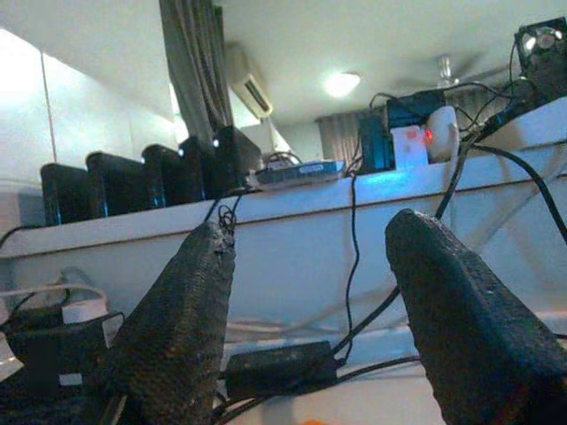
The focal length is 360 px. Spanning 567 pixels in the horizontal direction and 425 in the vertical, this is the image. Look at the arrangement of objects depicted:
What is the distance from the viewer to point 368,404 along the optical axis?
1.192ft

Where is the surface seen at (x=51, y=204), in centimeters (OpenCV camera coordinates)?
(-37.5, -2.0, 57.2)

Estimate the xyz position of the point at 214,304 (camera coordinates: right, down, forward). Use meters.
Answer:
(-0.015, 0.019, 0.078)

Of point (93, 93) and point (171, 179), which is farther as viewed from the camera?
point (93, 93)

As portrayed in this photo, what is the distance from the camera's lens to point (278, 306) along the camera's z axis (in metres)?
0.471

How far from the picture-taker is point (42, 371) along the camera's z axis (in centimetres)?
40.7

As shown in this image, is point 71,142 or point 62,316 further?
point 71,142

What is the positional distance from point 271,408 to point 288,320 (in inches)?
4.38

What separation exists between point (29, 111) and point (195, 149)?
1.134 feet

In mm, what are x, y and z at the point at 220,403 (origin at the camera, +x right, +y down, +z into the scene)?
(-74, 212, 408)

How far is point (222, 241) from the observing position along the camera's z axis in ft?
0.297

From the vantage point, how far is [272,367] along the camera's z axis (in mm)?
424

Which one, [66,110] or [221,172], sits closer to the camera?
[221,172]

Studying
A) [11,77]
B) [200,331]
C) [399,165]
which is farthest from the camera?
[11,77]

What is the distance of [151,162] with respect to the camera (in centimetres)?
56.4

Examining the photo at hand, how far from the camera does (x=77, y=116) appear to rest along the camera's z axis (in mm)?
751

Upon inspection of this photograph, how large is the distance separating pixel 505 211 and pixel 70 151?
2.502ft

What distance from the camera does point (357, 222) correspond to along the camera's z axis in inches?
17.83

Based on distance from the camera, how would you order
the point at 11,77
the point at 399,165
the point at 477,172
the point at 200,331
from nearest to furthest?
the point at 200,331, the point at 477,172, the point at 399,165, the point at 11,77

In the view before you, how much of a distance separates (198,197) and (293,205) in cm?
17.1

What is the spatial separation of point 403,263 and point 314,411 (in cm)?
33.1

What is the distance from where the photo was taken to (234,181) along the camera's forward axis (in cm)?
53.0

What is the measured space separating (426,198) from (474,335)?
401 millimetres
